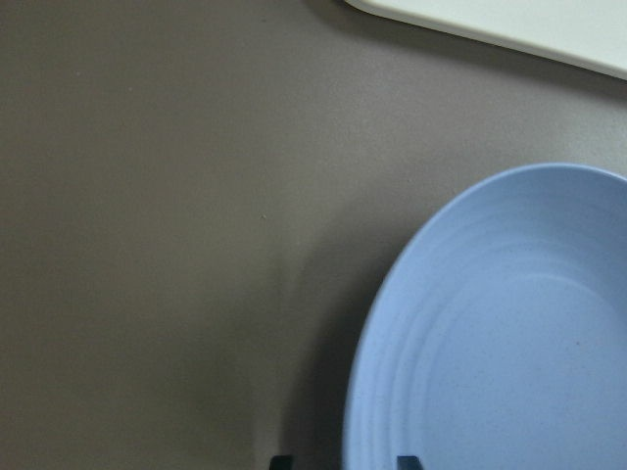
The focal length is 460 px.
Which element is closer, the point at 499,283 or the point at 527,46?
the point at 499,283

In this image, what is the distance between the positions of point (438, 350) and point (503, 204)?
69 mm

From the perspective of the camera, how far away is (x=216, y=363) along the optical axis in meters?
0.17

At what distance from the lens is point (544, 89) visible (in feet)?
0.81

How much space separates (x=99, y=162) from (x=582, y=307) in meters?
0.23

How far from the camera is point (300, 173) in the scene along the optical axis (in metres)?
0.20

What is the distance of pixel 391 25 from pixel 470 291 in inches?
5.26

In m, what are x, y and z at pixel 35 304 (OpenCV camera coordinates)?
(-0.096, 0.023, 0.157)

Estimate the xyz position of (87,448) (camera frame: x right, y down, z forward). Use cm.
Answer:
(-7.6, 7.1, 15.3)

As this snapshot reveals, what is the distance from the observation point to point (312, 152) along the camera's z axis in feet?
0.65

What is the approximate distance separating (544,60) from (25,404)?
288mm

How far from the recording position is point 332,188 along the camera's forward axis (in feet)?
0.65

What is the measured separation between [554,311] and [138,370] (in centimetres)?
18.4

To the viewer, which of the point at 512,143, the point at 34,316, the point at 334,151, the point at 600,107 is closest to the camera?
the point at 34,316

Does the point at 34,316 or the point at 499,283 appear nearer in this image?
the point at 34,316

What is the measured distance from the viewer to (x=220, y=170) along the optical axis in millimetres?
185

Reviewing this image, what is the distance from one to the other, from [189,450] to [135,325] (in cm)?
4.9

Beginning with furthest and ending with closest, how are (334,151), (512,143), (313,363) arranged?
(512,143) → (334,151) → (313,363)

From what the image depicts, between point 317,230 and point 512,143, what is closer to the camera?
point 317,230

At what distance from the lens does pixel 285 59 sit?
204mm

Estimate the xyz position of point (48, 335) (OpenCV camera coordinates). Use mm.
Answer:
(-91, 34, 156)

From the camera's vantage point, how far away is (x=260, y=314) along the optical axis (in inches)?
7.03

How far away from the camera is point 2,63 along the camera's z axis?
0.553 feet
